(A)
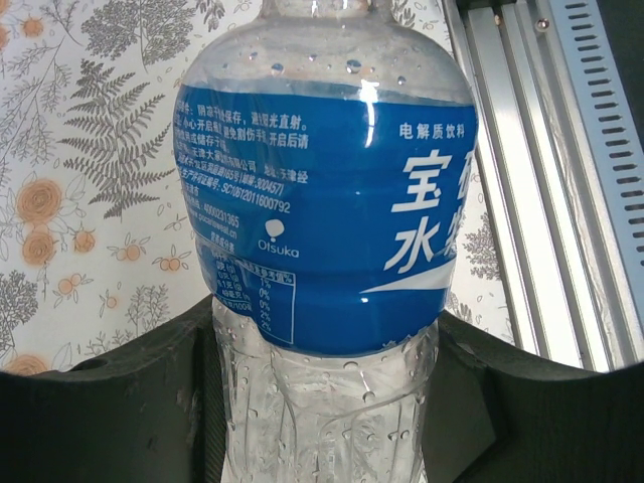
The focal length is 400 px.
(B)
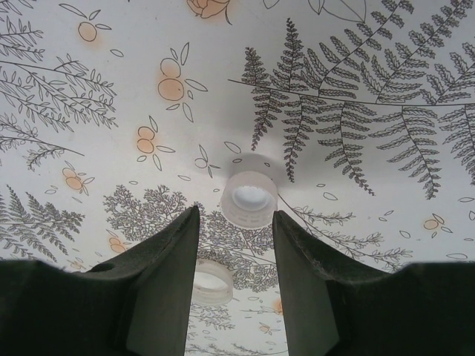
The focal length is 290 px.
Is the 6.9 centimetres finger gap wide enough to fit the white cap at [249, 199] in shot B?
Yes.
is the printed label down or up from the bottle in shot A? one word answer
Down.
